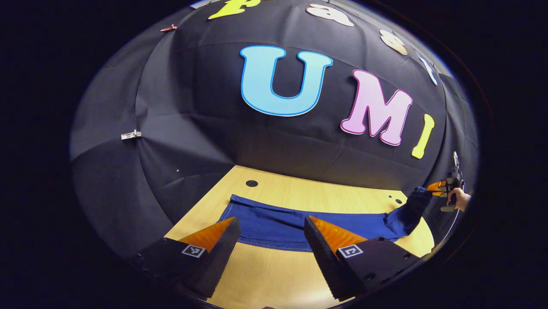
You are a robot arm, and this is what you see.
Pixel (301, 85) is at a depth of 40.9 centimetres.
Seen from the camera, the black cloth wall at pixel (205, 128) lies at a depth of 58.0 centimetres.
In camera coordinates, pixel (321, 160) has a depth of 58.1 centimetres.
